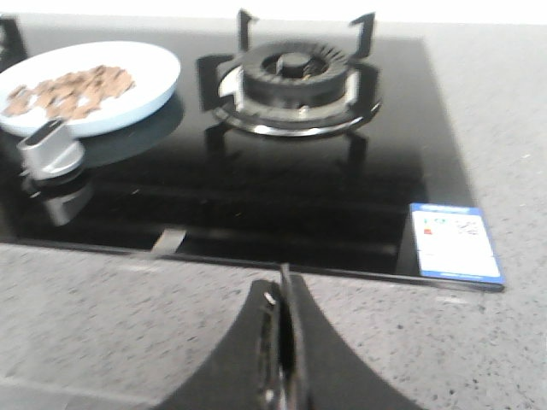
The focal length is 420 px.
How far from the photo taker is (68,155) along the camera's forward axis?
32.6 centimetres

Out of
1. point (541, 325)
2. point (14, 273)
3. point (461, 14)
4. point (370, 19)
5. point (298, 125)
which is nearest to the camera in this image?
point (541, 325)

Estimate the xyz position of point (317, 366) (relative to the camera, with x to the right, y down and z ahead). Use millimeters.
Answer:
(8, 29, 72)

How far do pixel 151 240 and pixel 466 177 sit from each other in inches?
9.32

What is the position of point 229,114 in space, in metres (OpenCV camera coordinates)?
(-0.039, -0.076, 0.396)

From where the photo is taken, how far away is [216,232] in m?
0.285

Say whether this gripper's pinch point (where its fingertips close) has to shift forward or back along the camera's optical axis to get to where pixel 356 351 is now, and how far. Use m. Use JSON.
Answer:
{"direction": "forward", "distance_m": 0.102}

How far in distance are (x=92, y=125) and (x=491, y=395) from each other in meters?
0.345

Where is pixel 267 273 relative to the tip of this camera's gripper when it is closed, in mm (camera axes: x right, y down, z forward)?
(-5, 17, 145)

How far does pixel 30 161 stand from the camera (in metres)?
0.307

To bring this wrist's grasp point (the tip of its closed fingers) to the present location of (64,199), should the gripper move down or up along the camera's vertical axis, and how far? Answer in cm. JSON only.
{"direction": "up", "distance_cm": 2.9}

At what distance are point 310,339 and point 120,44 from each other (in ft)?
1.683

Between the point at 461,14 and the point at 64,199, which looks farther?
the point at 461,14

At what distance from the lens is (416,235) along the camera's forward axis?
27.5 centimetres

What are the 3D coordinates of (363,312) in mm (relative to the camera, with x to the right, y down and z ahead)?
(52, 66, 237)

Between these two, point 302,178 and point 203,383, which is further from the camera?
point 302,178

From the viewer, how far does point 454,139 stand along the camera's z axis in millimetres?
367

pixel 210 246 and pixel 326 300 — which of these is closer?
pixel 326 300

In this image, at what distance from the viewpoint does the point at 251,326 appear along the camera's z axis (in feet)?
0.284

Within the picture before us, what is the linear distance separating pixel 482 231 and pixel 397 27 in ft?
1.405

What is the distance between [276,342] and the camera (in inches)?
3.41

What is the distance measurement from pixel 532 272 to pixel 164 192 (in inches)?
9.93

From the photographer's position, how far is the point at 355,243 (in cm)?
27.3

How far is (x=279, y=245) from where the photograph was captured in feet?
0.898

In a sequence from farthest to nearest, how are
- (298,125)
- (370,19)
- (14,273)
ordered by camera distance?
(370,19), (298,125), (14,273)

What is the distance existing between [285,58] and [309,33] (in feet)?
0.681

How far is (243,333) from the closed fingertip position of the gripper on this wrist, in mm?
34
